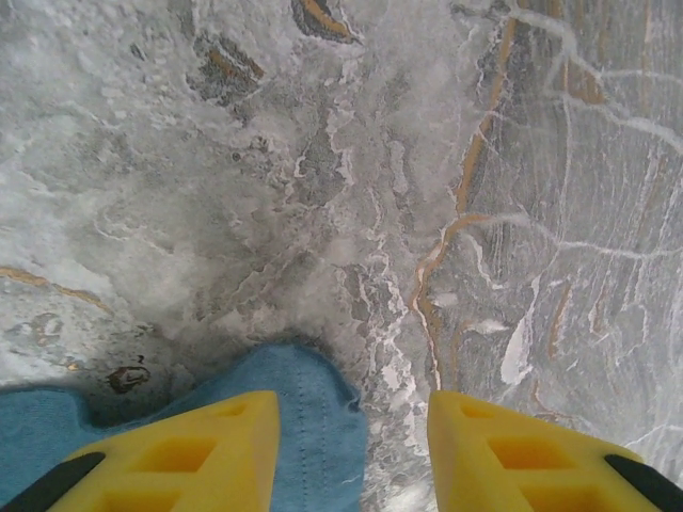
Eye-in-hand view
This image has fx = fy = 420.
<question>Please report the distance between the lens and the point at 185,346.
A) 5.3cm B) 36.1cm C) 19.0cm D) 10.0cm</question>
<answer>D) 10.0cm</answer>
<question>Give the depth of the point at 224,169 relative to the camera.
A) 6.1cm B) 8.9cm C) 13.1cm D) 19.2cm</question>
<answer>B) 8.9cm</answer>
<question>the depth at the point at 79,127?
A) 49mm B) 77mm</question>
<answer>B) 77mm</answer>
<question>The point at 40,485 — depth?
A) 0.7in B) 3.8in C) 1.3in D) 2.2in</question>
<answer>D) 2.2in</answer>
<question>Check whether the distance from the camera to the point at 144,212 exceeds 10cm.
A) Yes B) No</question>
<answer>B) No</answer>
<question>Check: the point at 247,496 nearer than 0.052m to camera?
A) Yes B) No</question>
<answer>B) No</answer>
